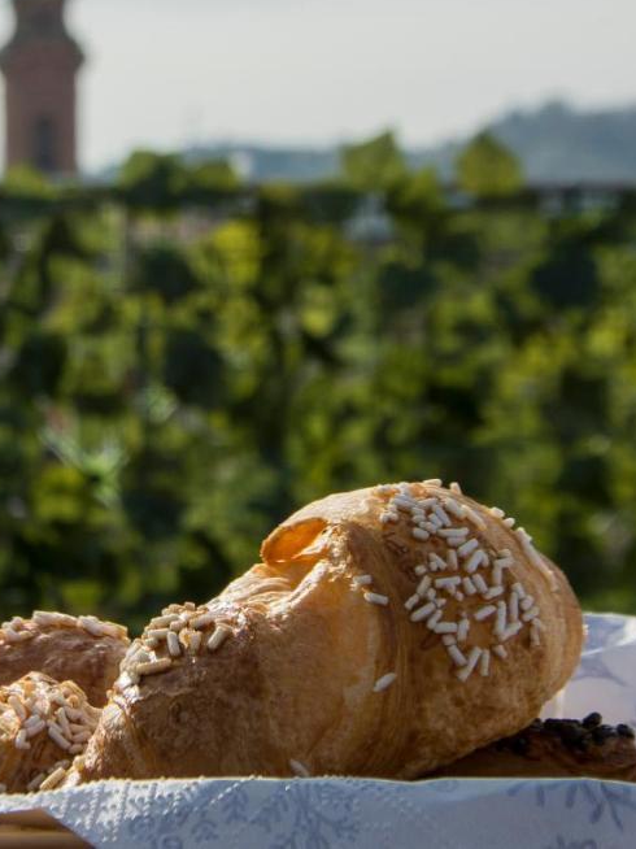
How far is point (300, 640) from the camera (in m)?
0.588
